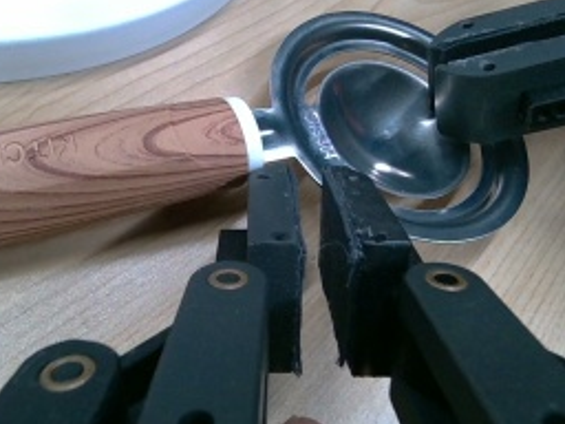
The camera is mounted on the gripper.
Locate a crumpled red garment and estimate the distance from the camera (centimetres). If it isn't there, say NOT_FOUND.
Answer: NOT_FOUND
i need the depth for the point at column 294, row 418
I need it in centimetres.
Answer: 9.5 cm
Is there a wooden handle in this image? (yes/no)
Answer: yes
